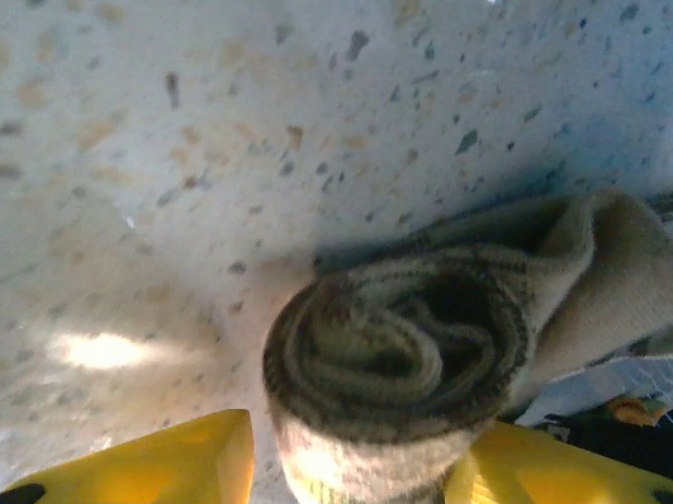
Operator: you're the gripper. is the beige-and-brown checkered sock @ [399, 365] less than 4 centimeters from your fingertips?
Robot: Yes.
